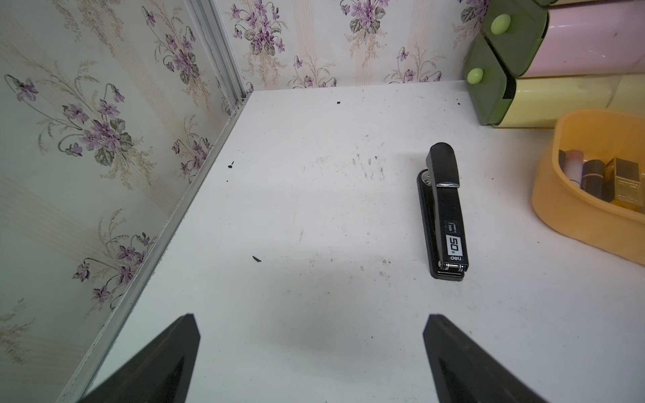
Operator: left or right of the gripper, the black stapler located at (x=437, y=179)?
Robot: The answer is right.
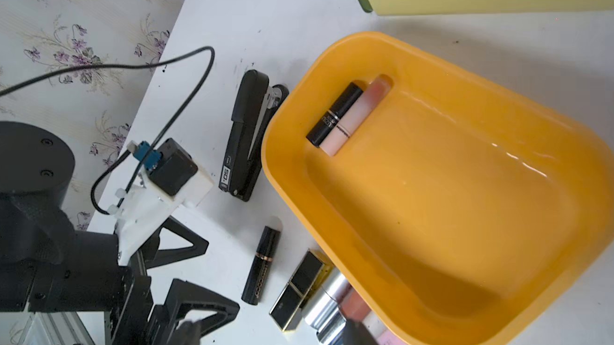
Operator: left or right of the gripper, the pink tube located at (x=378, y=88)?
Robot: The answer is right.
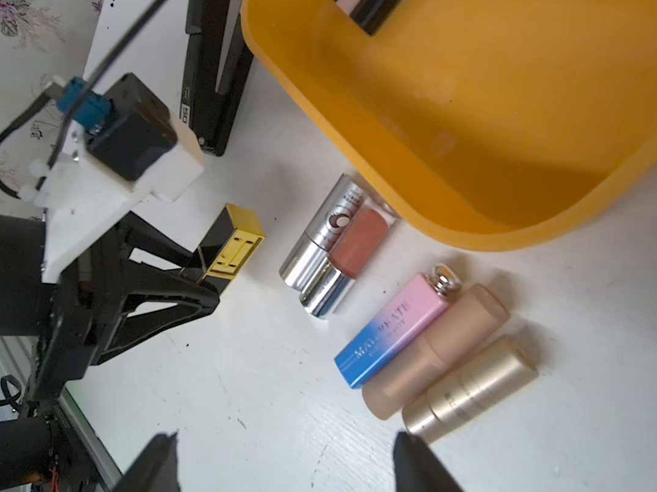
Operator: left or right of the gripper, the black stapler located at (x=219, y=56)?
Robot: The answer is left.
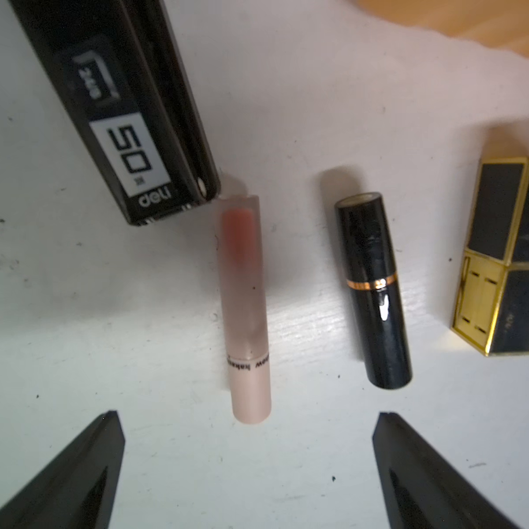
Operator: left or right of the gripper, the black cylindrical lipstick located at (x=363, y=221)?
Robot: The answer is right.
